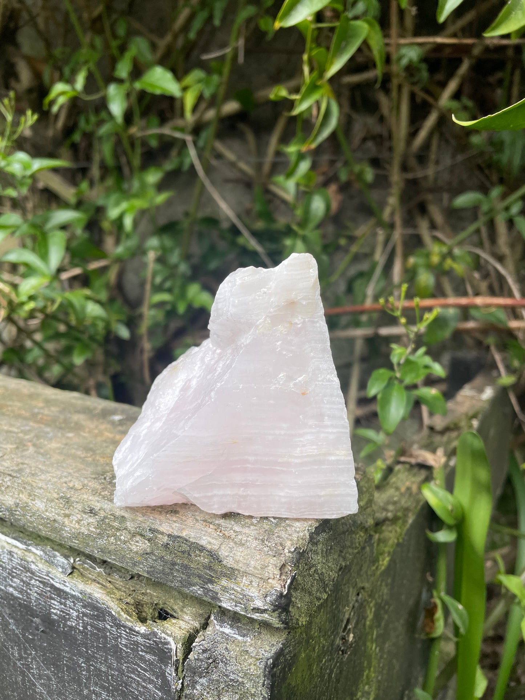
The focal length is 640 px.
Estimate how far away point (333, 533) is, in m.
0.22
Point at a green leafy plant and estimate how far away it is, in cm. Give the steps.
Pixel: (402, 378)
Endpoints: (380, 465), (418, 299)
Size in the image = sqrt((418 - 380)^2 + (465 - 299)^2) = 170 px
True size ≈ 7.6 cm
Distance = focal length * true size / size in the image = 640 * 7.6 / 170 = 28.6 cm
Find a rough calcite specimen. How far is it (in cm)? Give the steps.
Pixel: (248, 409)
Endpoints: (201, 506), (315, 262)
Size in the image = sqrt((315 - 201)^2 + (506 - 262)^2) = 269 px
True size ≈ 9.0 cm
Distance = focal length * true size / size in the image = 640 * 9.0 / 269 = 21.4 cm
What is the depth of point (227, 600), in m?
0.20
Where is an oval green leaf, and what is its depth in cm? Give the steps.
Pixel: (376, 45)
Endpoints: (370, 17), (380, 82)
Size in the image = sqrt((380 - 370)^2 + (82 - 17)^2) = 66 px
True size ≈ 3.0 cm
Distance = focal length * true size / size in the image = 640 * 3.0 / 66 = 29.1 cm
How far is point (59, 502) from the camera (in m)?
0.23
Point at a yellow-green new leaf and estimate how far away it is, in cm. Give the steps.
Pixel: (345, 43)
Endpoints: (325, 79), (358, 19)
Size in the image = sqrt((358 - 325)^2 + (79 - 19)^2) = 68 px
True size ≈ 3.1 cm
Distance = focal length * true size / size in the image = 640 * 3.1 / 68 = 29.2 cm
